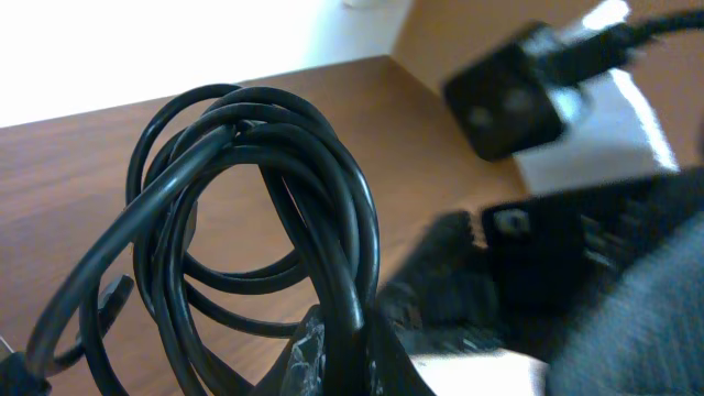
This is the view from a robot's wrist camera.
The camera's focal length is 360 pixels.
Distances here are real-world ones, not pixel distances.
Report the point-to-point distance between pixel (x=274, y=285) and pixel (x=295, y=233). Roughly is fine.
about 3 cm
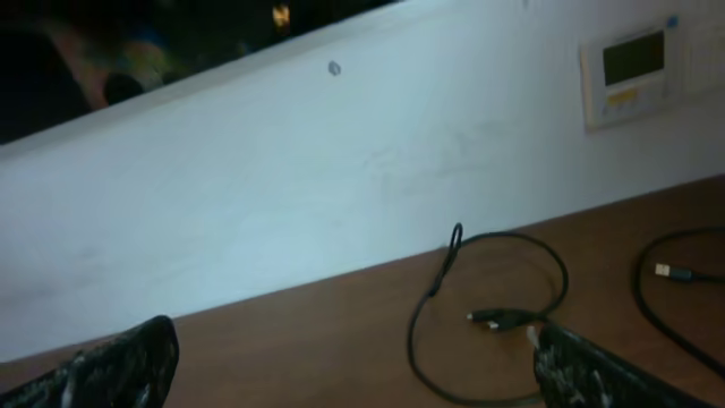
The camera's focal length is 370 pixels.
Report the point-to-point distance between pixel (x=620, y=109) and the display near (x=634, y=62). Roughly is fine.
about 6 cm
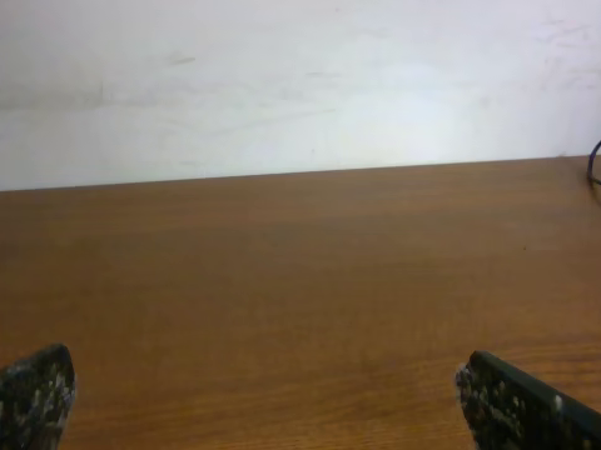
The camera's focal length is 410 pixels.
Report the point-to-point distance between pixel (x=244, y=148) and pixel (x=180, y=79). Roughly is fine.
about 13 cm
